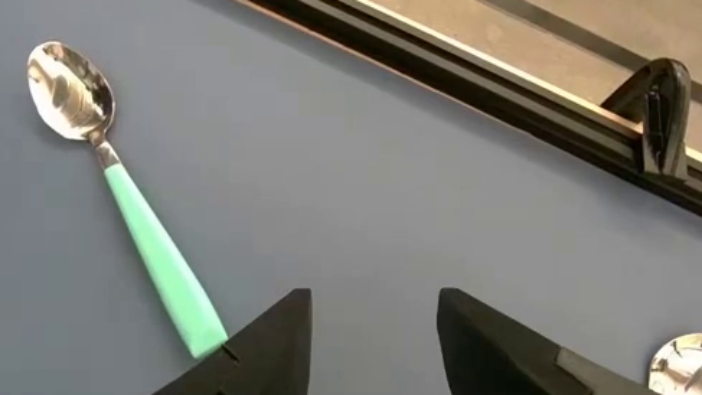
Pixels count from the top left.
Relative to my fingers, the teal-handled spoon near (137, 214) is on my left.
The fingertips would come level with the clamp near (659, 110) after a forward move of 17 cm.
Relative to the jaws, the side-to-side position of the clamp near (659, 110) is 16 cm to the right.
